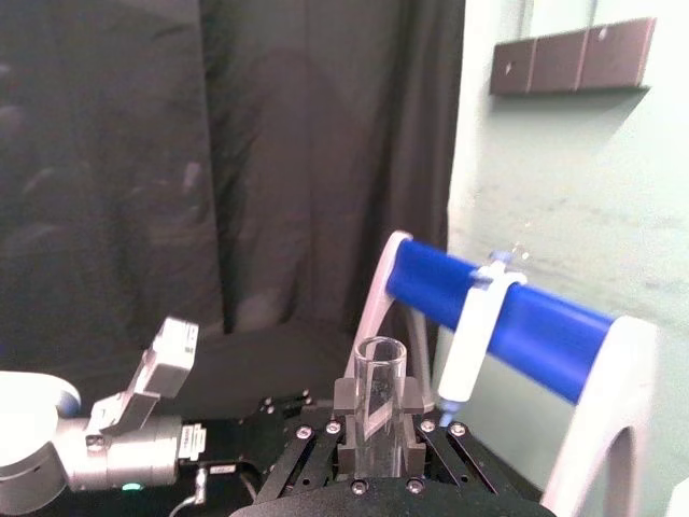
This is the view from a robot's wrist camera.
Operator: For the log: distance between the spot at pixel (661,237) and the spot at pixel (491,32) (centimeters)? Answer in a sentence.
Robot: The distance of the spot at pixel (661,237) from the spot at pixel (491,32) is about 48.2 cm.
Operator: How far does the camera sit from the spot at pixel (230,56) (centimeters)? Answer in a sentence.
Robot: From the viewpoint of this photo, the spot at pixel (230,56) is 68.6 cm away.
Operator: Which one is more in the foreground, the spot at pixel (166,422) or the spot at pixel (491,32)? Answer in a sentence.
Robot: Of the spot at pixel (166,422) and the spot at pixel (491,32), the lower depth value goes to the spot at pixel (166,422).
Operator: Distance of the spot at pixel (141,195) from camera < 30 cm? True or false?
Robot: false
